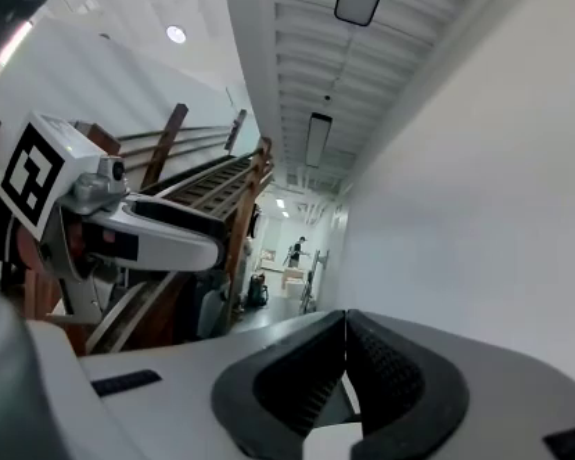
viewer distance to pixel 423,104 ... 0.927 m.
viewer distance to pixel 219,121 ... 3.906 m.
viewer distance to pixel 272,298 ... 3.991 m.
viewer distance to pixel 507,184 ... 0.353 m.
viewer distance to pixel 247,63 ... 1.371 m.
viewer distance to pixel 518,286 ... 0.291 m.
